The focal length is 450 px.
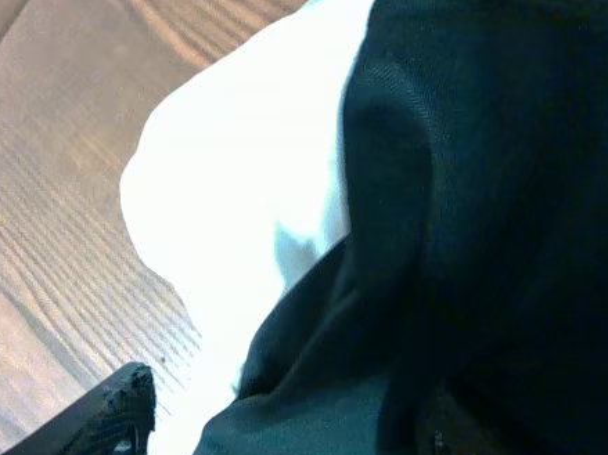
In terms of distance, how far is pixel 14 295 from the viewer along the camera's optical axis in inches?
11.06

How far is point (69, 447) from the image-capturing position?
59 mm

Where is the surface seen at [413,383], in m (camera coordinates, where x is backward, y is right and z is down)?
(-0.090, 0.022, 0.031)

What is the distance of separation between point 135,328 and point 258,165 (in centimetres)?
16.0

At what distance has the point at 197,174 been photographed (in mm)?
161

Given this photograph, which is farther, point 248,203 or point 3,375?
point 3,375

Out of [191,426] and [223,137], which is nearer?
[223,137]

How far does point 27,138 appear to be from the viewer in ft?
0.929

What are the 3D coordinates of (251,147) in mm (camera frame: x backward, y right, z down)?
(-157, -19, -28)

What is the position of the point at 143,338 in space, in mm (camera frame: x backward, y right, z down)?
(-262, -95, 66)

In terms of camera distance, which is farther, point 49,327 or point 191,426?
point 49,327

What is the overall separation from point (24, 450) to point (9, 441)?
28.9 centimetres

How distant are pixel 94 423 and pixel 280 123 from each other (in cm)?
11.3

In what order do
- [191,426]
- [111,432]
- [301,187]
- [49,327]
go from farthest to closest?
[49,327] → [191,426] → [301,187] → [111,432]

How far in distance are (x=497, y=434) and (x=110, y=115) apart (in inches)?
10.77

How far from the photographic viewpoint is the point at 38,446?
0.191 feet

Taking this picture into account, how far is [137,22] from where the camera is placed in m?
0.271

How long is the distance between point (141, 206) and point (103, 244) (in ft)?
0.397

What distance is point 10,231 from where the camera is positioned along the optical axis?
283mm

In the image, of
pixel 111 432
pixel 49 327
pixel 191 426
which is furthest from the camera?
pixel 49 327

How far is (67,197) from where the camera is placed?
0.276m

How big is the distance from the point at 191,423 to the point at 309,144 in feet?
0.611

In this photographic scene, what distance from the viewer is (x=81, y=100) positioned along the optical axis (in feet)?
0.907
